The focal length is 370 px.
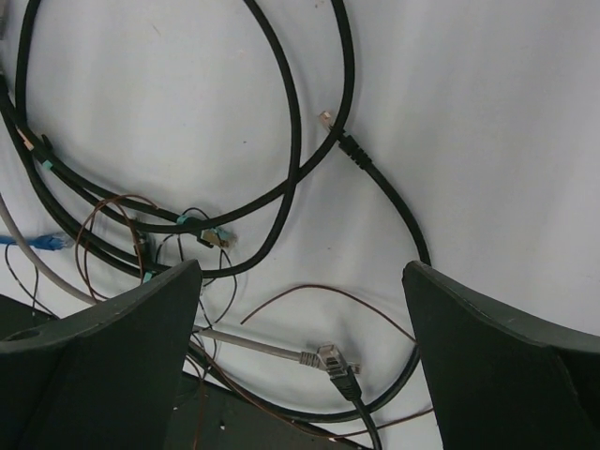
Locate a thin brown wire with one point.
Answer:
(321,287)

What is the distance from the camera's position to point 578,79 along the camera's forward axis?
195 millimetres

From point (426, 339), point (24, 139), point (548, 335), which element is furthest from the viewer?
point (24, 139)

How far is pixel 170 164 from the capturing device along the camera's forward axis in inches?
10.59

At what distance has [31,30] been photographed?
284 mm

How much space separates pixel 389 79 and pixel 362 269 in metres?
0.12

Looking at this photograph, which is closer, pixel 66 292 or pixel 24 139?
pixel 24 139

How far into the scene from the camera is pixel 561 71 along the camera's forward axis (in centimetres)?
19.6

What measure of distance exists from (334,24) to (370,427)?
26.0cm

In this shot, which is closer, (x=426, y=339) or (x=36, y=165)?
(x=426, y=339)

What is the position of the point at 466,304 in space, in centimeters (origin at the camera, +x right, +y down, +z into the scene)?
(4.3, 2.0, 9.6)

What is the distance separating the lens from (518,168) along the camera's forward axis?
0.21 meters

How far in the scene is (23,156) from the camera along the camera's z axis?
0.29 metres

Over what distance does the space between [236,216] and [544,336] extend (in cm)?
19.3

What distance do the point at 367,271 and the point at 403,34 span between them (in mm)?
146

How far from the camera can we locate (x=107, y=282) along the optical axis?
302 millimetres

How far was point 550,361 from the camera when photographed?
0.06 meters

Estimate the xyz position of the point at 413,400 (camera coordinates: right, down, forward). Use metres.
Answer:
(0.074, 0.117, 0.247)
